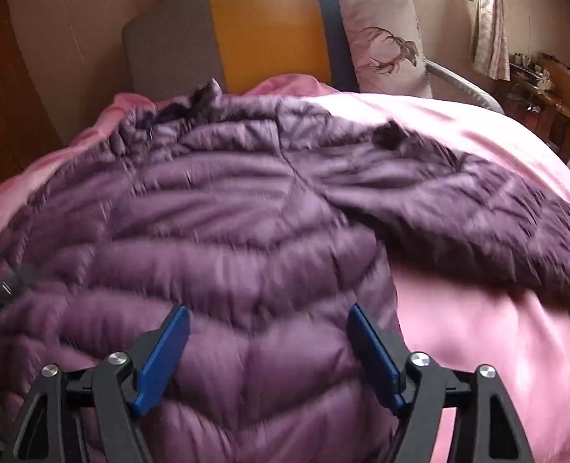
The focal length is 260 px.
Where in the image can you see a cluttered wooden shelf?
(552, 84)

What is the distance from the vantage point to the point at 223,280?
0.468 ft

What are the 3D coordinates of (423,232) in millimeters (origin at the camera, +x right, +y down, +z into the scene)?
(99, 0, 164)

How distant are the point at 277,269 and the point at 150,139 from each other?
255 mm

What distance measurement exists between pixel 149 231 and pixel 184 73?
0.881 metres

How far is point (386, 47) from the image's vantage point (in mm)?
646

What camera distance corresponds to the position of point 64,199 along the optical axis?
228 millimetres

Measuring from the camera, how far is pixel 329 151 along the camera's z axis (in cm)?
22.9

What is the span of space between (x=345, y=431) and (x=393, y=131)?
0.244m

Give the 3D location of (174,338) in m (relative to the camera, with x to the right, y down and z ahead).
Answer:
(-0.045, 0.043, 0.091)

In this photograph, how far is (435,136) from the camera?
0.262 m

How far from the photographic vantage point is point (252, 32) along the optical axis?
70.7 centimetres

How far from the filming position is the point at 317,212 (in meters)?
0.178

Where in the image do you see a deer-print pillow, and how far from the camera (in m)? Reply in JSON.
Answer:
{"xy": [384, 42], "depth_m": 0.638}

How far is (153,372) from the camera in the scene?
67mm

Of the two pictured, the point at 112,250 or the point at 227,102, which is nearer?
the point at 112,250

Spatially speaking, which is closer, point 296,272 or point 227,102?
point 296,272

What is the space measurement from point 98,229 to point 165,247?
0.294ft

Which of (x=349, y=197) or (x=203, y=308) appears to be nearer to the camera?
(x=203, y=308)
